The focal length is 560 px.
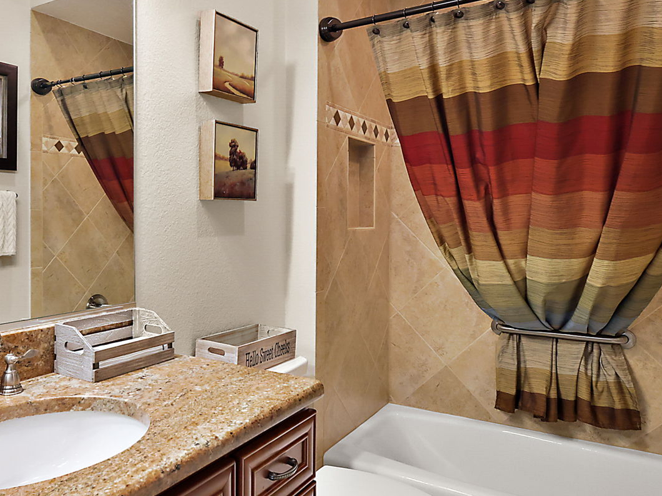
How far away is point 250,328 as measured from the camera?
1876 mm

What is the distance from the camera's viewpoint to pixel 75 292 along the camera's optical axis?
4.25ft

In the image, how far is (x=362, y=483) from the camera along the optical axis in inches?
70.9

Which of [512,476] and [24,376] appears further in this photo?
[512,476]

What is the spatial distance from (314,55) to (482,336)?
144 centimetres

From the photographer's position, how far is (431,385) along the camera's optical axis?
9.05ft

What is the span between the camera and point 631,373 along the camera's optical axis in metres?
2.38

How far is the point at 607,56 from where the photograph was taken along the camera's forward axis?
186 centimetres

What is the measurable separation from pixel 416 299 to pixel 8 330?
6.43 feet

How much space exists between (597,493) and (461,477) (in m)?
0.48

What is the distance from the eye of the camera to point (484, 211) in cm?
210

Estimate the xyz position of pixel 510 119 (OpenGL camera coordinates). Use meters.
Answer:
(0.58, 0.44, -2.00)

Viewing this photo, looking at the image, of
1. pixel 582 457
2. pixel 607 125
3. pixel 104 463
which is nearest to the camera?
pixel 104 463

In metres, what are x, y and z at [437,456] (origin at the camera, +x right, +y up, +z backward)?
(0.43, -0.88, -2.54)

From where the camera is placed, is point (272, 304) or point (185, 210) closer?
point (185, 210)

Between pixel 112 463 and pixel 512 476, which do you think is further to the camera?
pixel 512 476

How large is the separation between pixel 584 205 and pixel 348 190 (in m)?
0.87

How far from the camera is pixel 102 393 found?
1.07m

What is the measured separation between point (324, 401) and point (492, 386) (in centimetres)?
89

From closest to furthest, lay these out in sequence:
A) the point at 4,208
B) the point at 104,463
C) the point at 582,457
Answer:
the point at 104,463 < the point at 4,208 < the point at 582,457

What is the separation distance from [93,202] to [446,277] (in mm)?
1773

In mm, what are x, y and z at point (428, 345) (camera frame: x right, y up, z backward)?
(426, -447, -2753)

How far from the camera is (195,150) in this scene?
1642 mm
